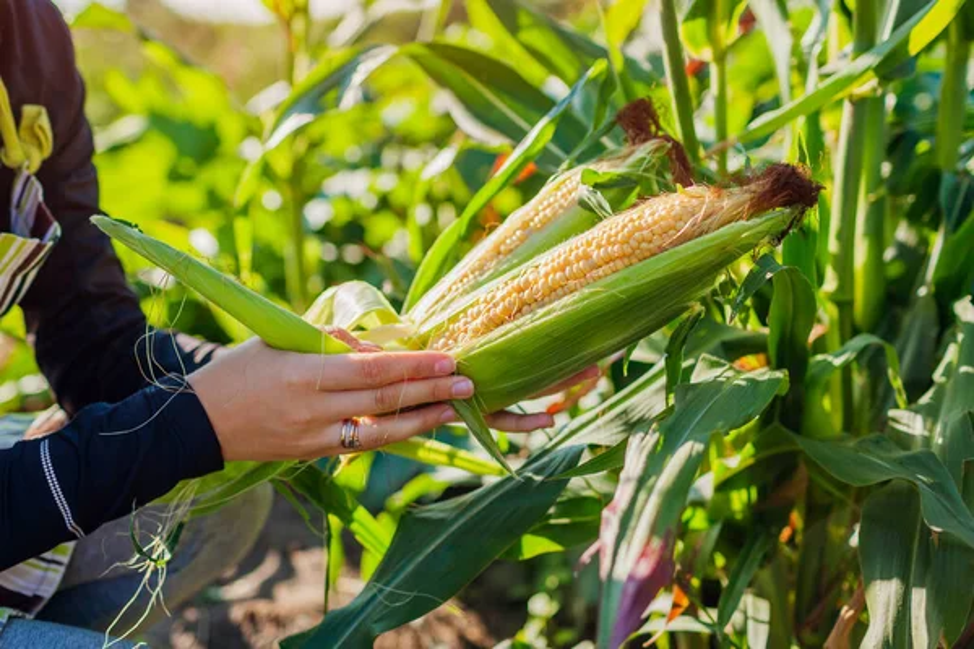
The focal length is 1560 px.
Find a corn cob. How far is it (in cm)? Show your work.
Location: (620, 247)
Endpoints: (429, 344), (799, 172)
Size in the image = sqrt((799 - 429)^2 + (344 - 172)^2) = 408 px
True size ≈ 23.0 cm
Depth = focal length * true size / size in the image = 1560 * 23.0 / 408 = 87.9 cm
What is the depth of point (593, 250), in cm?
88.4
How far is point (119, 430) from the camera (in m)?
0.911
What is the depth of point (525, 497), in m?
1.017
